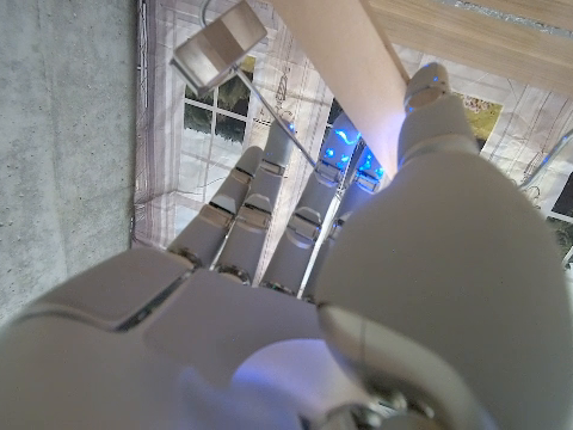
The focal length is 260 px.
Q: Tell me if the spot at pixel <216, 105> is nearer to the camera than 85 cm. Answer yes or no.
A: Yes
Q: Which sits closer to the camera, the spot at pixel <39, 161> or the spot at pixel <130, 216>, in this frame?
A: The spot at pixel <39, 161>
Q: depth from camera for the spot at pixel <469, 115>
(in centimetres)
A: ~55.7 cm
Q: hey which is further back, the spot at pixel <119, 140> or the spot at pixel <368, 130>
A: The spot at pixel <119, 140>
